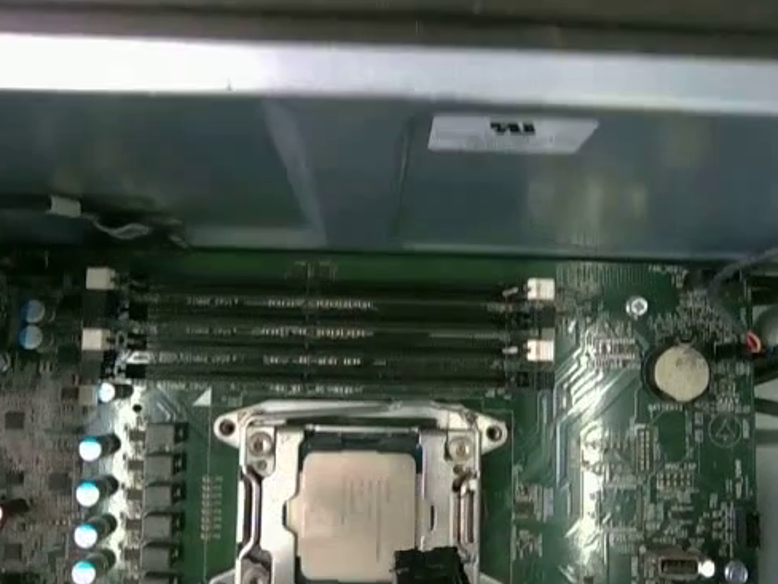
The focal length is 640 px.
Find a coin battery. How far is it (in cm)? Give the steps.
Location: (679, 370)
Edges: (661, 349), (697, 397)
Size in the image = √((697 − 661)² + (397 − 349)²) = 60 px
Actual size ≈ 2.1 cm
Distance from the camera = focal length × actual size / size in the image = 640 × 2.1 / 60 = 22.4 cm
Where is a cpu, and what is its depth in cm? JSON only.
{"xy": [353, 506], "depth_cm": 21.3}
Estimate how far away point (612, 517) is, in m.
0.224
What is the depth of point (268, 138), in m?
0.127
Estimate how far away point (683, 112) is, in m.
0.082
